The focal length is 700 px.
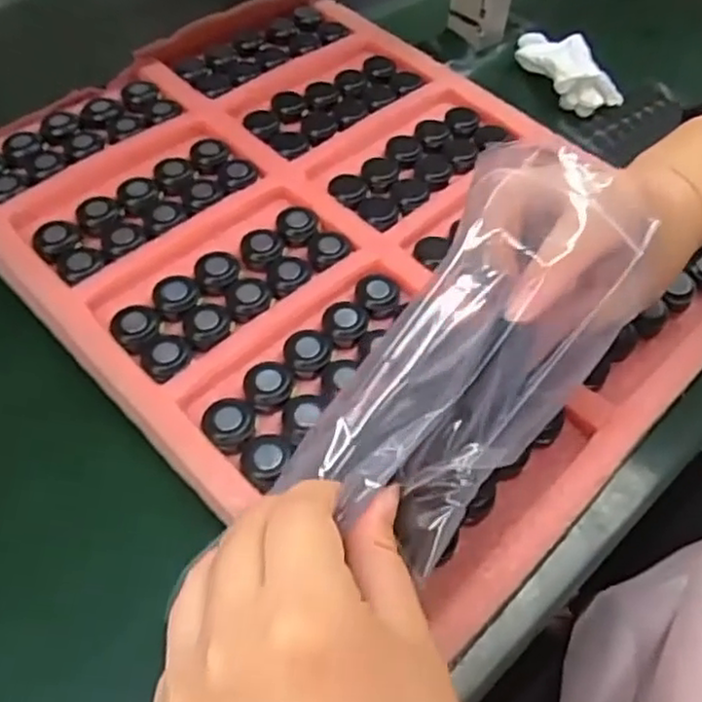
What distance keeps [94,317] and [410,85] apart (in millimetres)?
322

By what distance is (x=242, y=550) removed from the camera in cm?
21.3

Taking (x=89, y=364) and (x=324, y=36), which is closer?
(x=89, y=364)

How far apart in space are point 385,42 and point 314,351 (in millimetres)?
337

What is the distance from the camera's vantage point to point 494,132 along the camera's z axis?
0.53m

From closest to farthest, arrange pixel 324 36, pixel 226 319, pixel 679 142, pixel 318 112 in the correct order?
pixel 679 142
pixel 226 319
pixel 318 112
pixel 324 36

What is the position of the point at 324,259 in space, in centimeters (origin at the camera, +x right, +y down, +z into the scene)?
(-1.6, -6.3, 46.4)

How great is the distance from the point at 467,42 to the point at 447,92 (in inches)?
4.12

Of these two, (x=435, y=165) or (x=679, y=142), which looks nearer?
(x=679, y=142)

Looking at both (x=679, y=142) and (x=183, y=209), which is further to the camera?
(x=183, y=209)

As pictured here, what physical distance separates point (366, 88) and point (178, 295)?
0.837ft

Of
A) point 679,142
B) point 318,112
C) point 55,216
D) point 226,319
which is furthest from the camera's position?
point 318,112

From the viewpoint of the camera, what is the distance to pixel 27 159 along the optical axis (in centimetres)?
51.5

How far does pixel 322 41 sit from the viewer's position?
61.0 cm

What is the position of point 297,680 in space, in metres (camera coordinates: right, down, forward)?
(-0.012, 0.078, 0.174)

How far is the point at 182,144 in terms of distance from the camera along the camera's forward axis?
1.744ft

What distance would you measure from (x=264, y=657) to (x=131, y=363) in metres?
0.27

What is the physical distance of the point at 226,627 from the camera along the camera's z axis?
19.0 centimetres

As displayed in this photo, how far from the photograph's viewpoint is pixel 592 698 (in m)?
0.40

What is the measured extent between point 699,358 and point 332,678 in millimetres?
340

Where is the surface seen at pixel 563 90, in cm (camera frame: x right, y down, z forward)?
(18.4, -22.7, 58.0)

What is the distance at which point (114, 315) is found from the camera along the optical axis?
17.26 inches

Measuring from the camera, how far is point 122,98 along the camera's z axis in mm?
559
